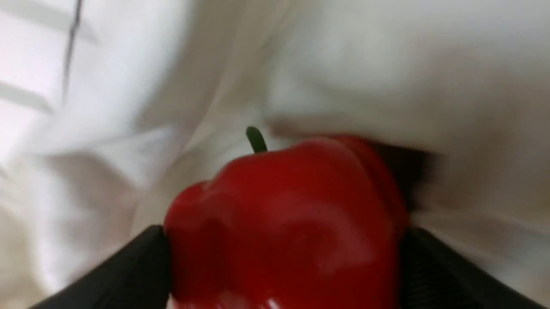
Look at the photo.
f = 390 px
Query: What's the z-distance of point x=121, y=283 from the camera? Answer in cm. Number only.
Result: 8.5
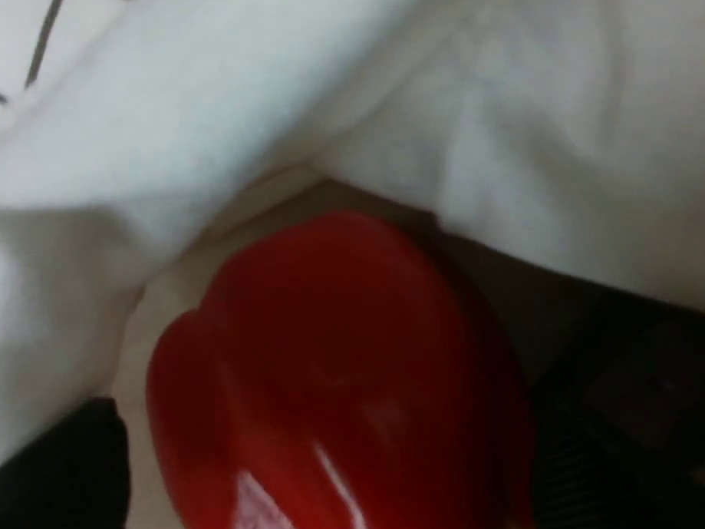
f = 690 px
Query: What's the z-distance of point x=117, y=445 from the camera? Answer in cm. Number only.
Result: 11.0
